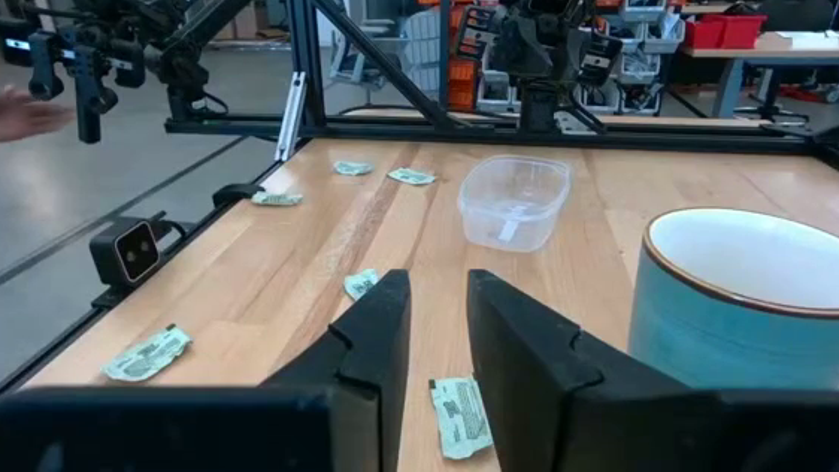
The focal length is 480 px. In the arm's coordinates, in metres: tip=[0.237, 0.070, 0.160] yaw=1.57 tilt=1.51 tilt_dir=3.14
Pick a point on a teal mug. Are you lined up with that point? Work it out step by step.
Teal mug: at (750, 300)
Going straight down, the gripper lands: below the image
Error right in the image ≈ 0.130 m
Error up in the image ≈ 0.065 m
Image right, in the arm's axes = (cos(yaw), sin(yaw)) = (cos(1.57), sin(1.57)) = (0.001, 1.000)
Image up, in the arm's axes = (-sin(yaw), cos(yaw)) = (-1.000, 0.001)
Move = error right * image right + error up * image up = 0.130 * (0.001, 1.000) + 0.065 * (-1.000, 0.001) = (-0.065, 0.130) m
Target = tip + move = (0.237, 0.070) + (-0.065, 0.130) = (0.172, 0.200) m
Length of the move = sqrt((-0.065)^2 + 0.130^2) = 0.145 m
Lined up (within 0.02 m)? 0.145 >= 0.02, so no
